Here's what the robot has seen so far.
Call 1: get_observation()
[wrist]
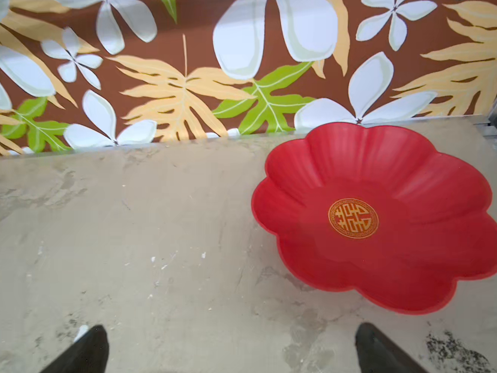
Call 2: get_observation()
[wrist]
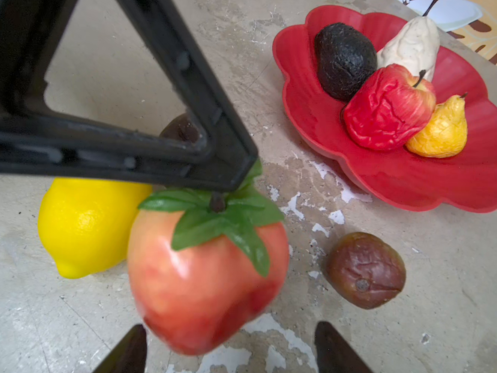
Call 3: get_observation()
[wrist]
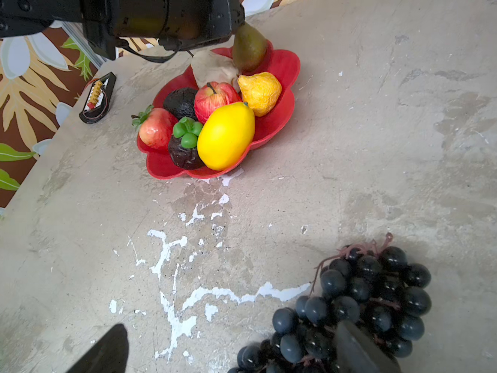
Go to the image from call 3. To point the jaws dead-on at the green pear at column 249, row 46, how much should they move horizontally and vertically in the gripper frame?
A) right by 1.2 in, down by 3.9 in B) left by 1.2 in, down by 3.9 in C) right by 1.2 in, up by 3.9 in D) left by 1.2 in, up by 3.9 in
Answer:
C)
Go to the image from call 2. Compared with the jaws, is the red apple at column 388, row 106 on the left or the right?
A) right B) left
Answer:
A)
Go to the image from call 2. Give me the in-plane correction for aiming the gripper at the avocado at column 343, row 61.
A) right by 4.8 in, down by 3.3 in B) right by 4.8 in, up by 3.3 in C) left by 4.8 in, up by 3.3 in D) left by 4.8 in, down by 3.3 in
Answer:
B)
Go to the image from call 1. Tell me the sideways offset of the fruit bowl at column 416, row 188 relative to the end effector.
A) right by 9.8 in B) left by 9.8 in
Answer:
A)
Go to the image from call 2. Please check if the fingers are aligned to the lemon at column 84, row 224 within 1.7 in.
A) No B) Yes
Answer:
A)
